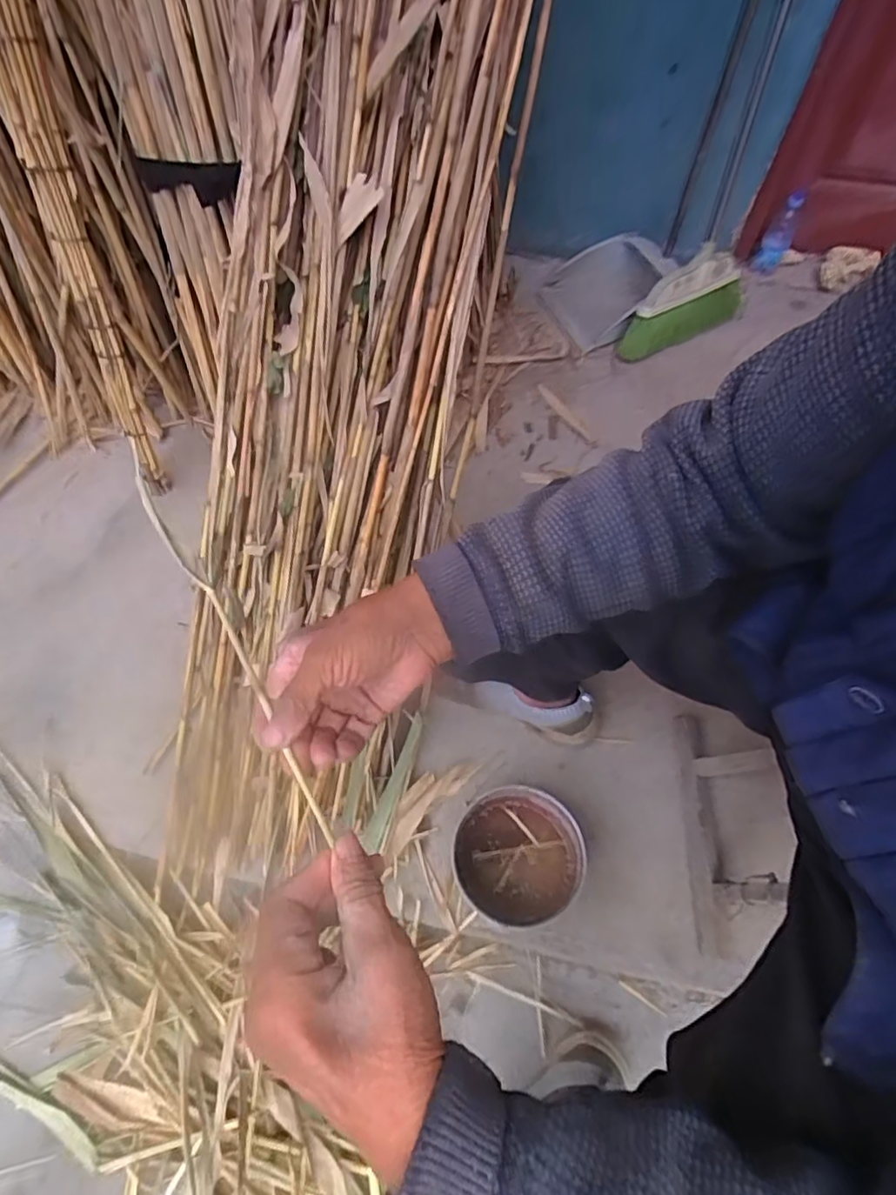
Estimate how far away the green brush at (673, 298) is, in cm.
127.0
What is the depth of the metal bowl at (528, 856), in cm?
76.2
